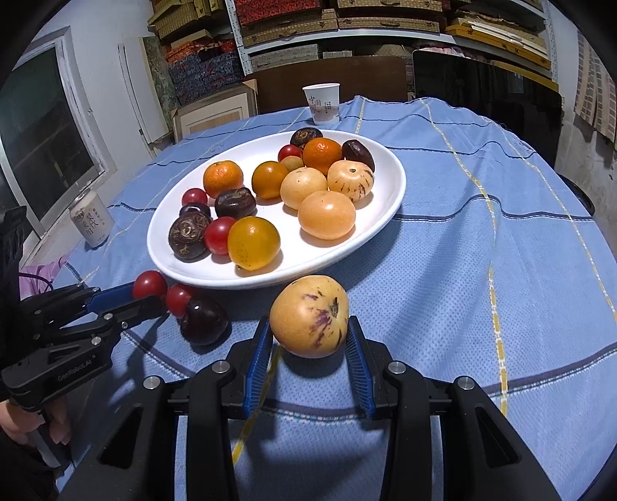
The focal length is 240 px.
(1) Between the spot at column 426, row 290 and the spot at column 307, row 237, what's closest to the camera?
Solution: spot at column 426, row 290
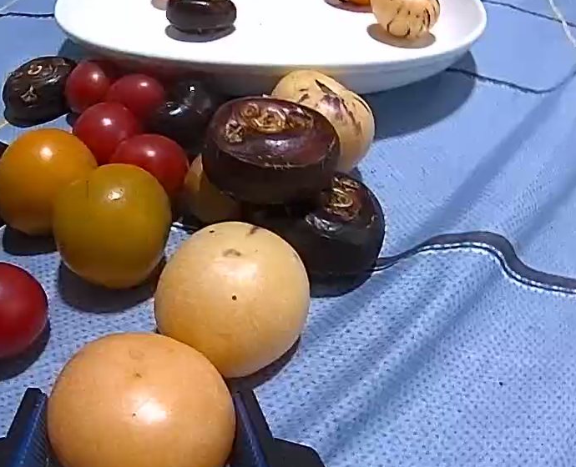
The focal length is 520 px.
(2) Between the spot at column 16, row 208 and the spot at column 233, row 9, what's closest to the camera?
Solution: spot at column 16, row 208
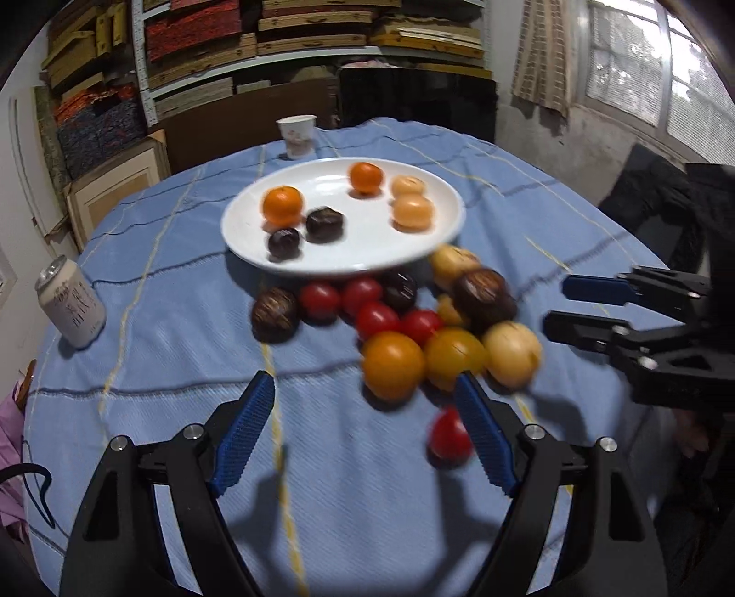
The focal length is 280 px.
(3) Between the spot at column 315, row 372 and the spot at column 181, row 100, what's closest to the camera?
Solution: spot at column 315, row 372
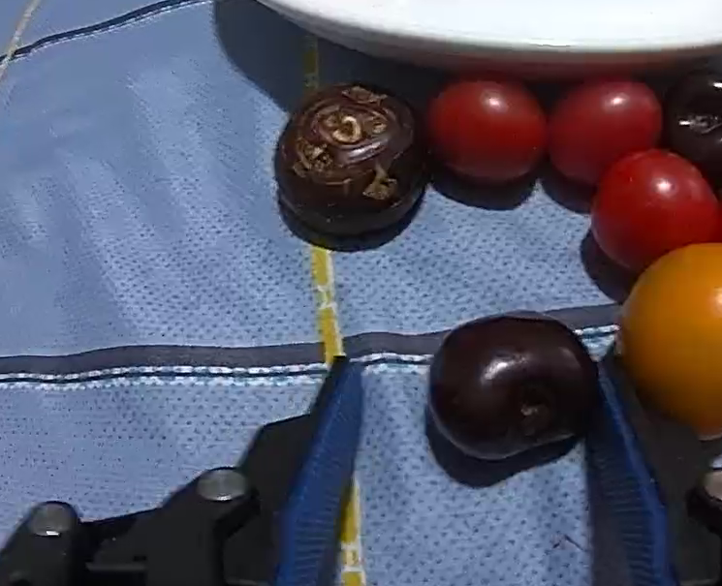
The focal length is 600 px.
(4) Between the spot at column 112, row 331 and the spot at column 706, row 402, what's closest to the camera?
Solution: spot at column 706, row 402
